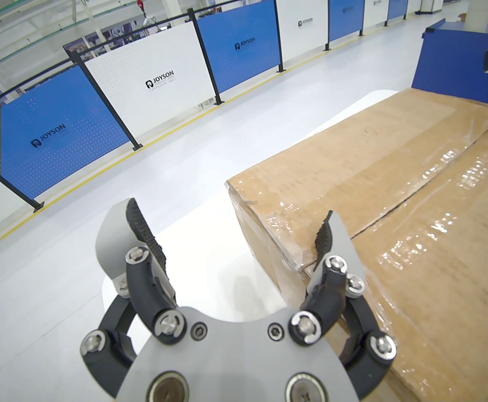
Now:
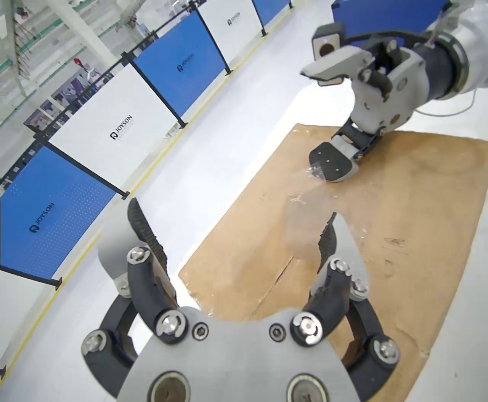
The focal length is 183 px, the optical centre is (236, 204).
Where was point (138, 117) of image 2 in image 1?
[179, 76]
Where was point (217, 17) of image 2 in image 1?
[290, 14]
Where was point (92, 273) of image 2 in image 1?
[76, 208]
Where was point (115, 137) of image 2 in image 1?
[150, 86]
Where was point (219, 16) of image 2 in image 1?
[292, 14]
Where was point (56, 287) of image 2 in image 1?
[35, 209]
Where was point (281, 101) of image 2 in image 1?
[324, 113]
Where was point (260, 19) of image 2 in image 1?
[329, 34]
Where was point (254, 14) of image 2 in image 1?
[326, 25]
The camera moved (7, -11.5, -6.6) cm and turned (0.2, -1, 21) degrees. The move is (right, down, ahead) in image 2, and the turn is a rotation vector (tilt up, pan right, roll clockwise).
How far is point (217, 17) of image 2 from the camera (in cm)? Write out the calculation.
In image 1: (290, 14)
Lens distortion: too large to triangulate
Depth ~ 267.9 cm
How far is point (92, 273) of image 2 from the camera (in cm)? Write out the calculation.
In image 1: (76, 208)
Lens distortion: too large to triangulate
Depth ~ 182.7 cm
